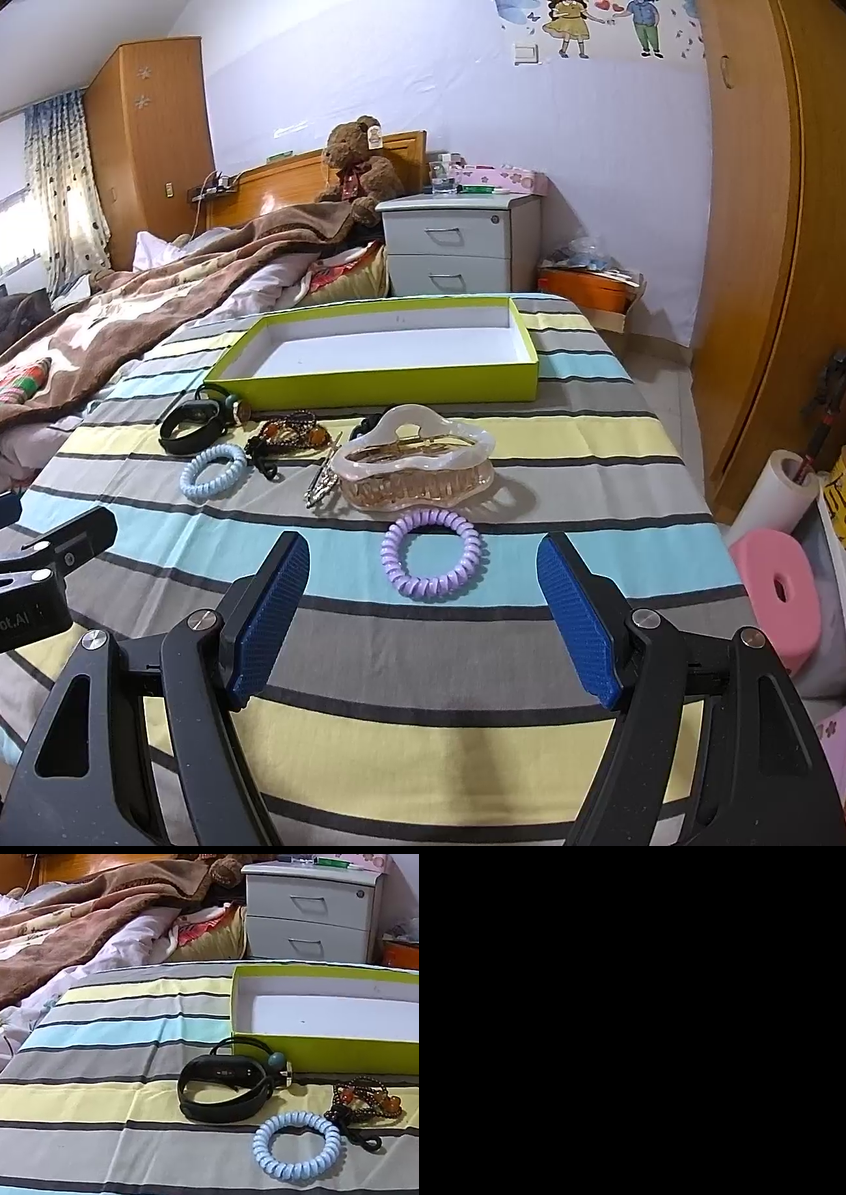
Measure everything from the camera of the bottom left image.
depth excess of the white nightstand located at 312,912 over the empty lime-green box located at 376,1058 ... 80.3 centimeters
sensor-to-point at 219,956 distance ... 112.2 centimeters
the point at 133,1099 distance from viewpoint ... 26.5 centimeters
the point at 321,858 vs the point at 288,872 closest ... the point at 288,872
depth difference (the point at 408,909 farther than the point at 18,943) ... 23.4 centimeters
